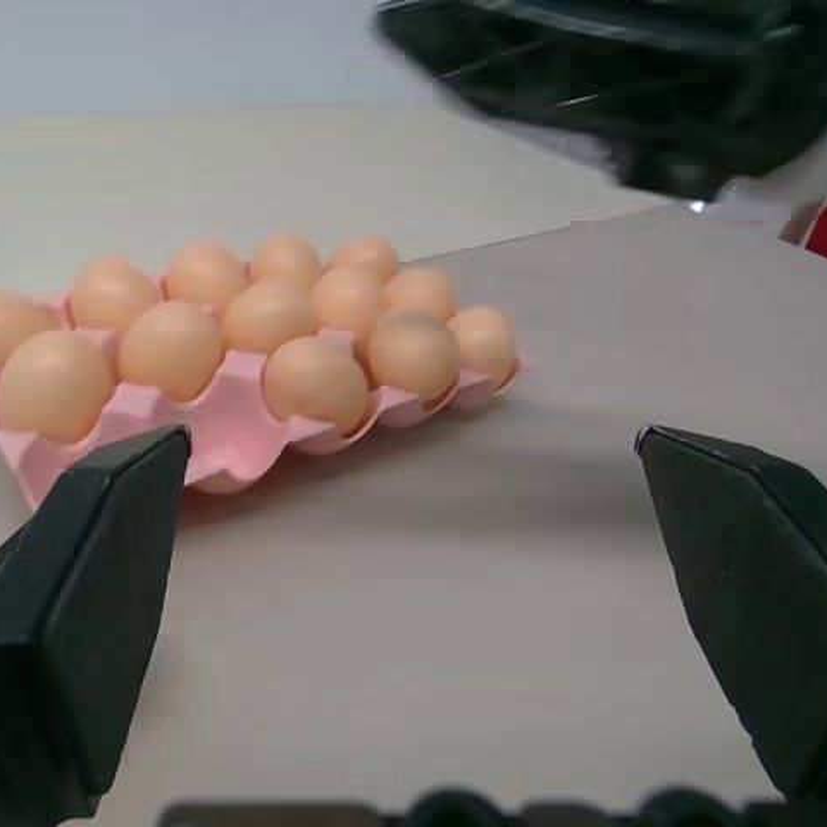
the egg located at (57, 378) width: 1.5in.
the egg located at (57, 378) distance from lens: 9.2in.
